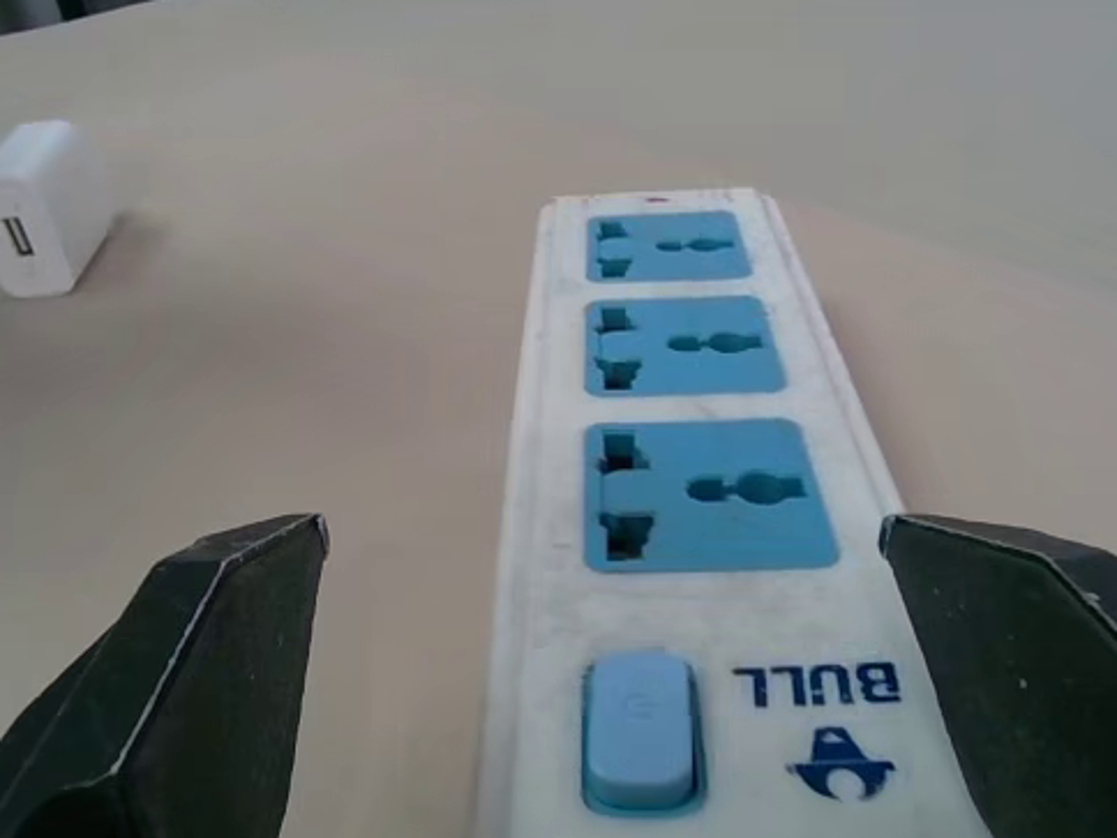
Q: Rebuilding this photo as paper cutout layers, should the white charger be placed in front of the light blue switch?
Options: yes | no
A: no
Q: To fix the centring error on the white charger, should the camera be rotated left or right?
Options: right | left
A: left
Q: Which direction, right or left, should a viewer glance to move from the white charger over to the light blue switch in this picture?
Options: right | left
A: right
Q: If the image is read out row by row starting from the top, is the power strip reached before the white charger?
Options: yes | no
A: no
